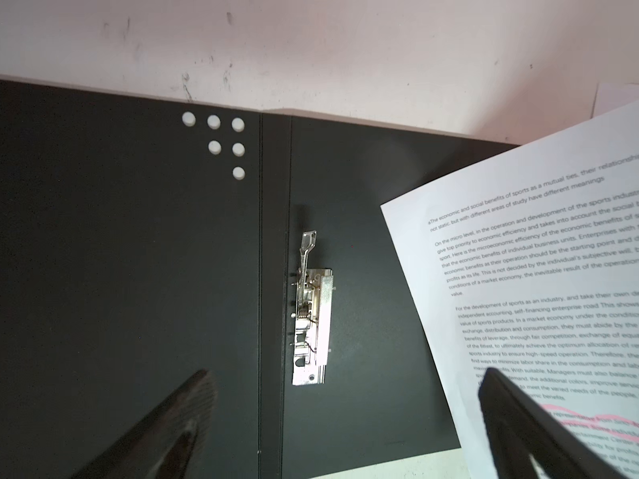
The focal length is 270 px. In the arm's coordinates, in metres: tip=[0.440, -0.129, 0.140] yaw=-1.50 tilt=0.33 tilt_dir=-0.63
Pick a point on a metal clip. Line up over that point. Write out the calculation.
Metal clip: at (313, 315)
Where the gripper would land: (305, 271)
Error right in the image ≈ 0.005 m
Error up in the image ≈ -0.036 m
Image right, in the arm's axes = (cos(yaw), sin(yaw)) = (cos(-1.50), sin(-1.50)) = (0.071, -0.997)
Image up, in the arm's axes = (-sin(yaw), cos(yaw)) = (0.997, 0.071)
Move = error right × image right + error up × image up = 0.005 × (0.071, -0.997) + (-0.036) × (0.997, 0.071) = (-0.036, -0.008) m
New position = tip + move = (0.440, -0.129) + (-0.036, -0.008) = (0.404, -0.137) m
Length of the move = √((-0.036)² + (-0.008)²) = 0.037 m
Lined up already (within 0.02 m)? 0.037 ≥ 0.02, so no
